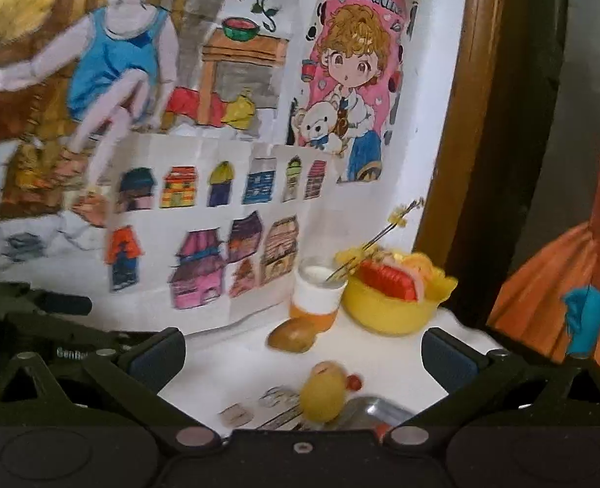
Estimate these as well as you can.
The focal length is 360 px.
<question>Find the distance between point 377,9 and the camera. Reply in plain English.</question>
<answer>About 48.8 centimeters from the camera.</answer>
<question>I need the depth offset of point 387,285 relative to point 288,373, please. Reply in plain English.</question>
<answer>Just about 10.4 centimeters.</answer>
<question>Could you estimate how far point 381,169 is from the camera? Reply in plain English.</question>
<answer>Estimated at 67.3 centimeters.</answer>
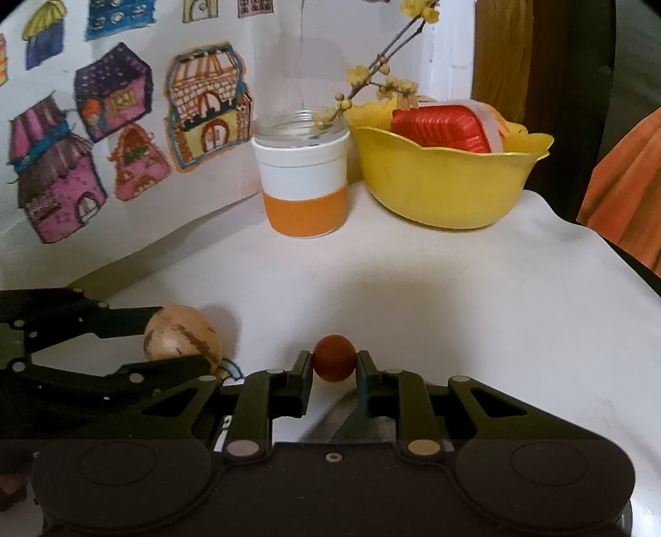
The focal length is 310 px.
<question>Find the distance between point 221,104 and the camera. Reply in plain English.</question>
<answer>About 21.6 centimeters from the camera.</answer>
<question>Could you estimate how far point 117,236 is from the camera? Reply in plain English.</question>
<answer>Estimated at 20.5 centimeters.</answer>
